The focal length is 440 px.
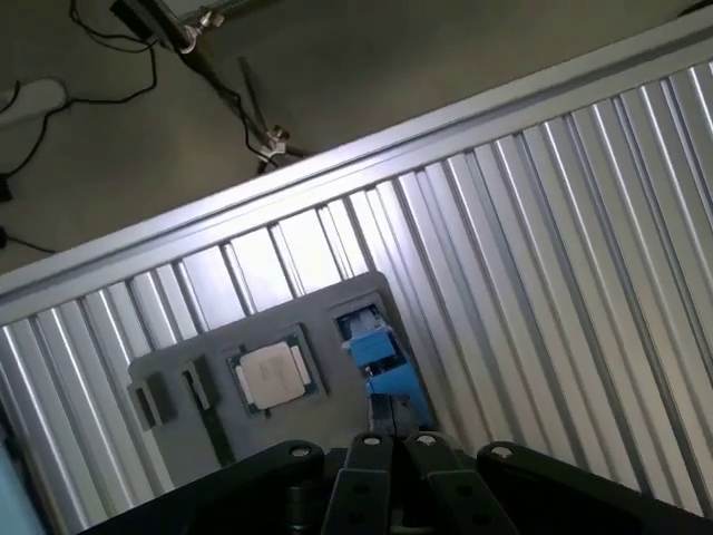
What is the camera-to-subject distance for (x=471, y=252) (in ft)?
1.09

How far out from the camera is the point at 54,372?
0.33 meters

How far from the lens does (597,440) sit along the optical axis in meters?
0.34

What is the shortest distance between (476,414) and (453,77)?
103.7cm

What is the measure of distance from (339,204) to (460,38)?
1.03m

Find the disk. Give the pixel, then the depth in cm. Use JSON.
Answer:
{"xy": [379, 354], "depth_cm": 16.9}

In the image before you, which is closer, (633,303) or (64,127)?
(633,303)

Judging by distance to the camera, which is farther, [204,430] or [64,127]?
[64,127]

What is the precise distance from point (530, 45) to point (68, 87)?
48.59 inches

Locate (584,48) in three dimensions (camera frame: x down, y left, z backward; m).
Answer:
(-0.597, -0.609, -1.155)

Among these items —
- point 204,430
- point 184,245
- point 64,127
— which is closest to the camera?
point 204,430

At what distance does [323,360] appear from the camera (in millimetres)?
327

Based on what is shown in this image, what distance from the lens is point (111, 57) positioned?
1.16 metres

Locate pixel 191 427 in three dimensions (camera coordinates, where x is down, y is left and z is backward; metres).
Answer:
(0.116, 0.124, -0.328)

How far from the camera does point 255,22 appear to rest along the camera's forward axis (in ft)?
3.77

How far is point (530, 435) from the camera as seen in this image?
13.21 inches

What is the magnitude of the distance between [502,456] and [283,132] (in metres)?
0.80

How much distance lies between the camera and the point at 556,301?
334 mm
